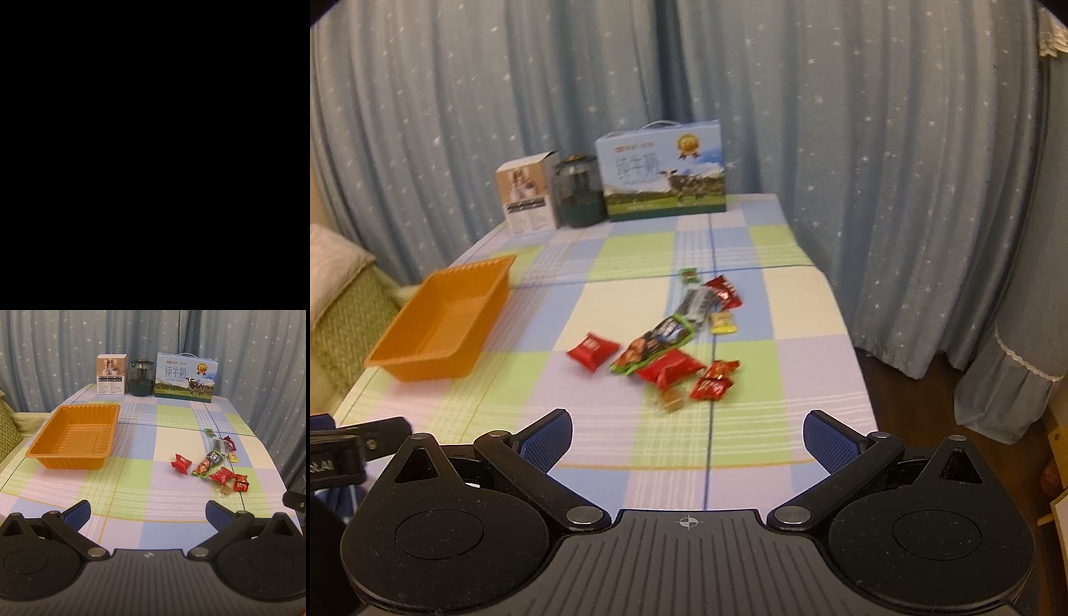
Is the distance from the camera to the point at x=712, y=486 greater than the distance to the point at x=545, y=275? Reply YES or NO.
NO

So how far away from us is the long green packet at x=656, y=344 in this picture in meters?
The long green packet at x=656, y=344 appears at a camera distance of 0.42 m.

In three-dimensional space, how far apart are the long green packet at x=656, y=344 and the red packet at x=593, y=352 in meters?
The segment joining the long green packet at x=656, y=344 and the red packet at x=593, y=352 has a length of 0.08 m.

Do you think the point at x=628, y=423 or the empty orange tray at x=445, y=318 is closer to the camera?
Between the point at x=628, y=423 and the empty orange tray at x=445, y=318, the one more in the foreground is the point at x=628, y=423.

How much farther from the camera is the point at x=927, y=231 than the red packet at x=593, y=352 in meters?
The depth of the point at x=927, y=231 exceeds that of the red packet at x=593, y=352 by 0.52 m.

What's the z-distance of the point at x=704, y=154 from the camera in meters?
Looking through the camera, the point at x=704, y=154 is about 0.69 m away.

